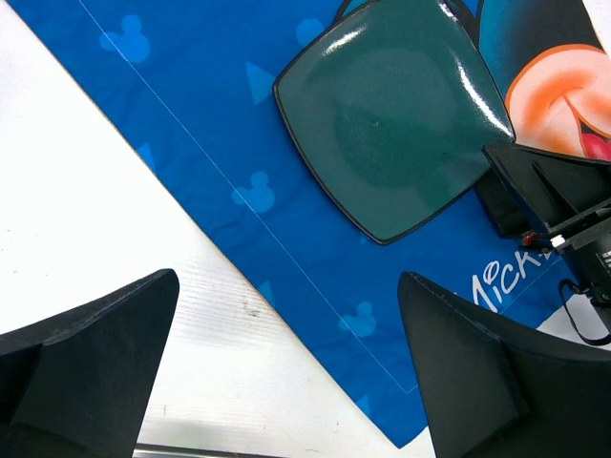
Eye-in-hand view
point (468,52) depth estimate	32.8 cm
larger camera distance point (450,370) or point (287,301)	point (287,301)
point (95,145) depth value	29.6 cm
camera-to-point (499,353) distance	7.4 cm
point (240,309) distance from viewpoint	33.5 cm
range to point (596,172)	27.1 cm
